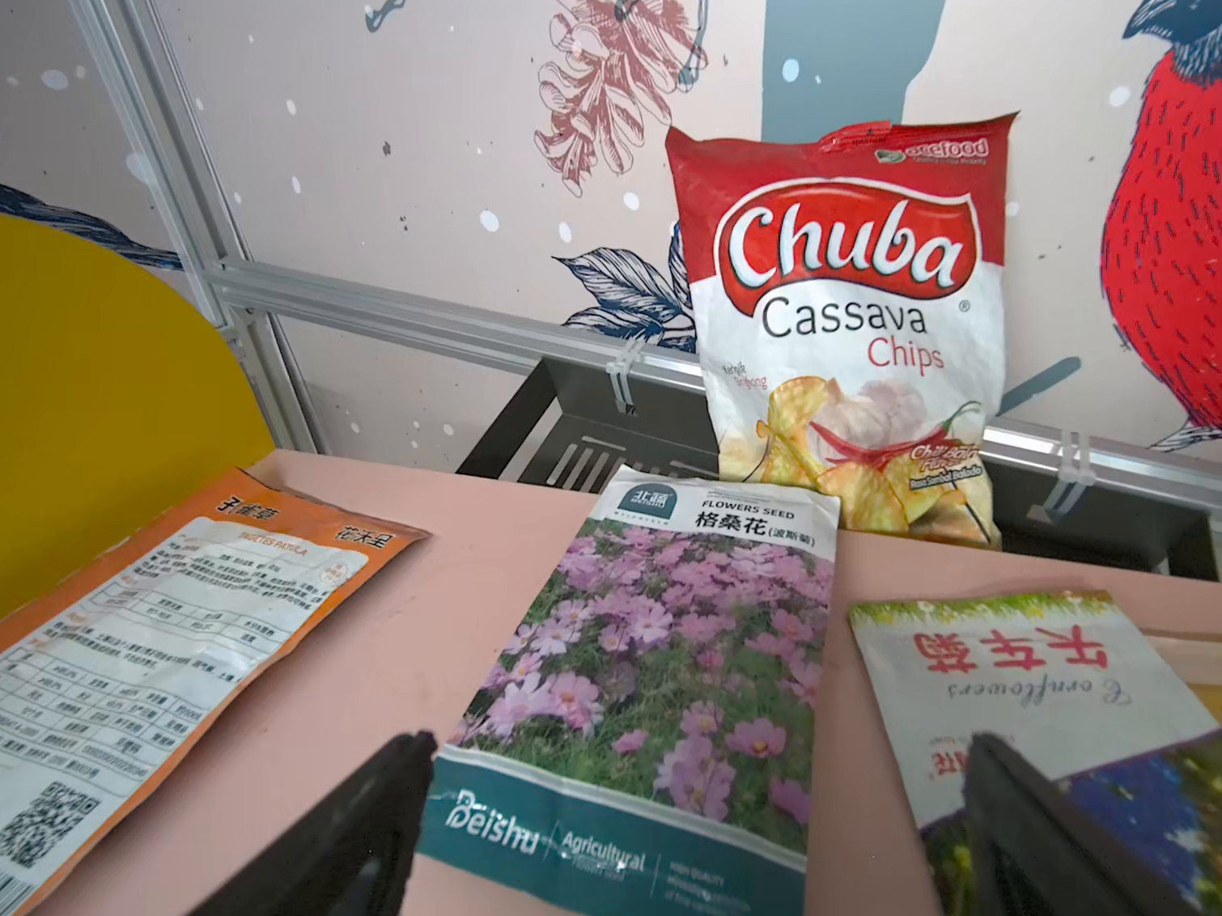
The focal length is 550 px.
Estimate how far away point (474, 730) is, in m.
0.173
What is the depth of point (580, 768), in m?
0.160
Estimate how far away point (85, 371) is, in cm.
21.6
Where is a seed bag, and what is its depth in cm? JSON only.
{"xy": [624, 767], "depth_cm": 15.9}
